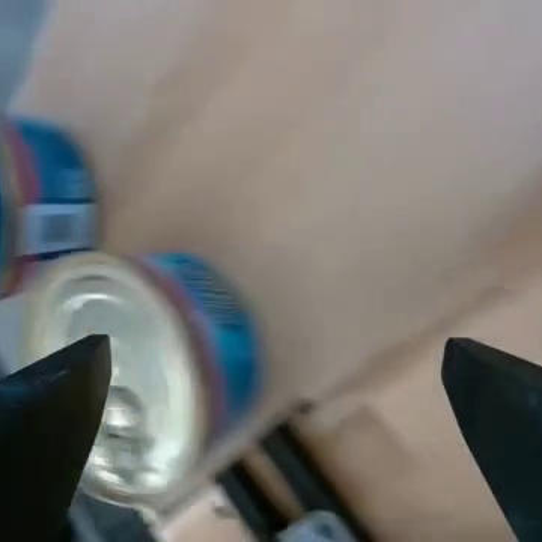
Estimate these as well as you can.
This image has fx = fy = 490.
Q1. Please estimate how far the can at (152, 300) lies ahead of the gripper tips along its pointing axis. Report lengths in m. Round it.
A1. 0.03 meters

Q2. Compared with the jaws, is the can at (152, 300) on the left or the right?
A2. left

